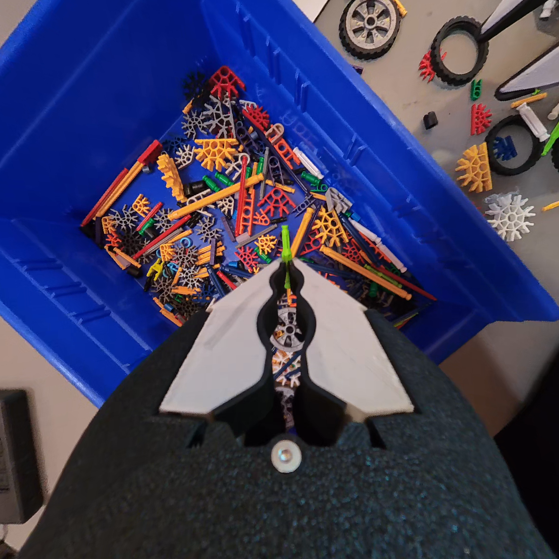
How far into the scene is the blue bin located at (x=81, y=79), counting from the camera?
6.4 in or so.
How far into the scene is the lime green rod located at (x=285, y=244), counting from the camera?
5.8 in or so.
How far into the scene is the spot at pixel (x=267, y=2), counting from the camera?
5.1 in or so.
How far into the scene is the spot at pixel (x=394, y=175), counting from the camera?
5.8 in or so.
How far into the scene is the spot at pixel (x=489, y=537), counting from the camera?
1.5 in or so.
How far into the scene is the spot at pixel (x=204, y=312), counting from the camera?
3.8 in or so.
